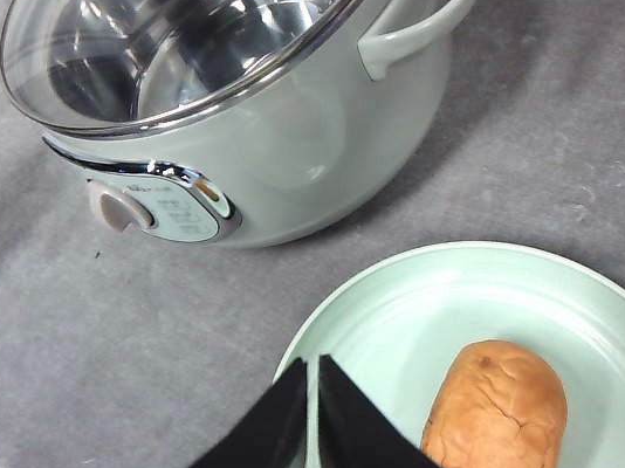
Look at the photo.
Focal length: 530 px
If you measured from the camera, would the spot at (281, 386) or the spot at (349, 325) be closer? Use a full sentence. The spot at (281, 386) and the spot at (349, 325) differ in depth, and the closer of them is the spot at (281, 386).
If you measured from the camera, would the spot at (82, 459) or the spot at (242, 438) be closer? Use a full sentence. The spot at (82, 459) and the spot at (242, 438) differ in depth, and the closer of them is the spot at (242, 438).
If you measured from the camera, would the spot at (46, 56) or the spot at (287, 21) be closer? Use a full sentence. The spot at (46, 56) and the spot at (287, 21) differ in depth, and the closer of them is the spot at (46, 56).
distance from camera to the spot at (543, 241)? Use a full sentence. From where the picture was taken, the spot at (543, 241) is about 289 mm away.
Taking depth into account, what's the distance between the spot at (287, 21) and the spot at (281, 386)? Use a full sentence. The distance from the spot at (287, 21) to the spot at (281, 386) is 344 mm.
